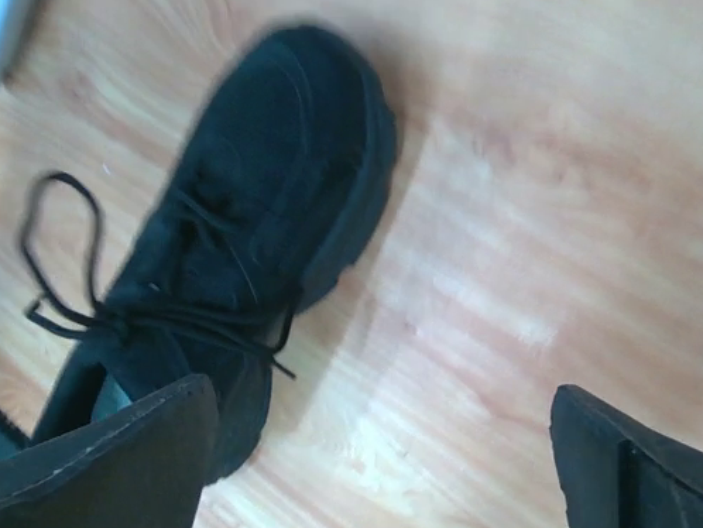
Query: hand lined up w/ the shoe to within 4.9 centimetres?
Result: No
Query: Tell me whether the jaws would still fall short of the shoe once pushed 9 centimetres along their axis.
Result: Yes
